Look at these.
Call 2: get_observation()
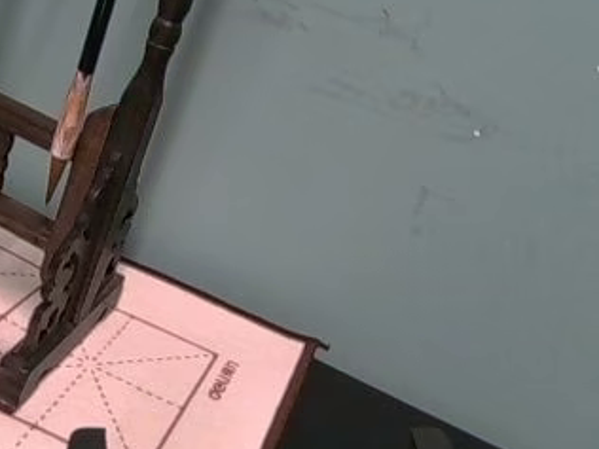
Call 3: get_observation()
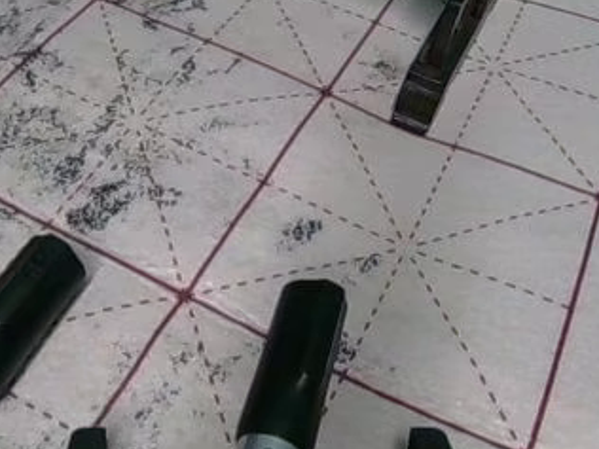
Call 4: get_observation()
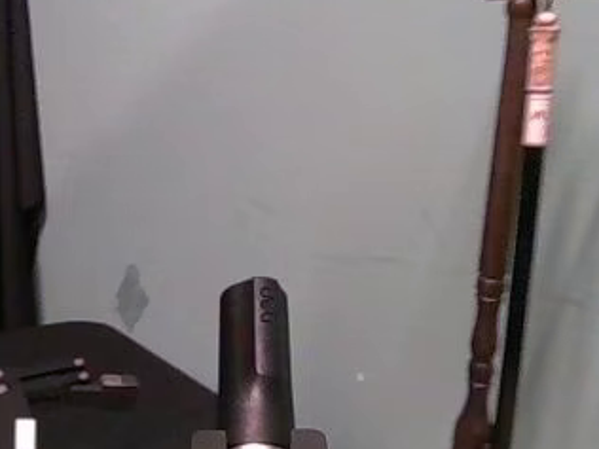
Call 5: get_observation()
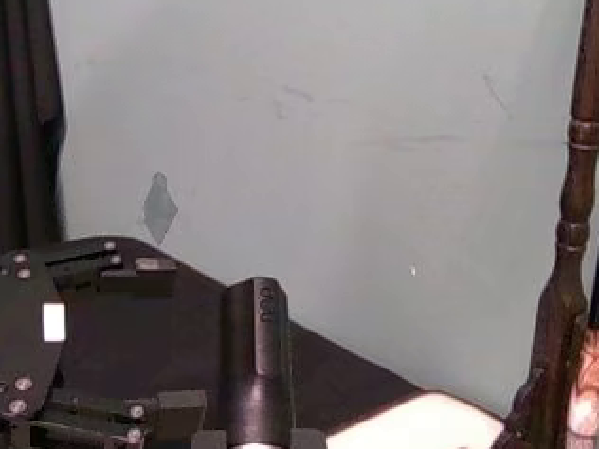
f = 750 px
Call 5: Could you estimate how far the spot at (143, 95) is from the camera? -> 718 millimetres
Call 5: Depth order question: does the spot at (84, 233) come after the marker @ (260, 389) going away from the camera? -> yes
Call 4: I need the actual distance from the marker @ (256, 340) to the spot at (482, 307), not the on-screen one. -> 187 millimetres
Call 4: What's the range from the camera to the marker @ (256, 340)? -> 171 millimetres
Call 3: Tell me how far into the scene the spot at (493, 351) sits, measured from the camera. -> 212 millimetres
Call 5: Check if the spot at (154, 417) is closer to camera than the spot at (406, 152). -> yes
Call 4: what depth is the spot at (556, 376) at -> 430 millimetres
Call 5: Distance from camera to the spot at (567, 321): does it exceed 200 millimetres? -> yes
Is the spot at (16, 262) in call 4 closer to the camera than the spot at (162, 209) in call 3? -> no
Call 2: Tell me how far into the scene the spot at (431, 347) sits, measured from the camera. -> 426 millimetres
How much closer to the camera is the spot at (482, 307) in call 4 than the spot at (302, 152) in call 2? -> 65 millimetres
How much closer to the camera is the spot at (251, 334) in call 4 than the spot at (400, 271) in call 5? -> 339 millimetres
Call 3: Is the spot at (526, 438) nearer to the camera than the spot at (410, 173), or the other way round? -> the spot at (526, 438)
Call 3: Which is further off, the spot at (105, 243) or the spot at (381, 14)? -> the spot at (381, 14)
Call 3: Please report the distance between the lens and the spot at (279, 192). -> 239 millimetres
